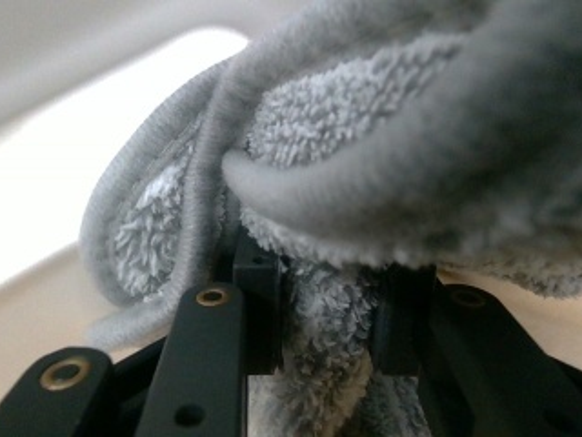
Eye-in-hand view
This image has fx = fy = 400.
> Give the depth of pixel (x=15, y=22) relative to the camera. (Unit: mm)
193 millimetres.
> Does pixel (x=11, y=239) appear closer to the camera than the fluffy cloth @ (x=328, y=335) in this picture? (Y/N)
N.
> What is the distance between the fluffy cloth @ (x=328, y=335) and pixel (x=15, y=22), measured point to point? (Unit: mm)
222 millimetres.
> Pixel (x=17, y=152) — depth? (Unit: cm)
19.3 centimetres.
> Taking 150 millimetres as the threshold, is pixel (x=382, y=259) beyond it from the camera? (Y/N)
N.
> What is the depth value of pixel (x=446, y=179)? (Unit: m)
0.061 metres.
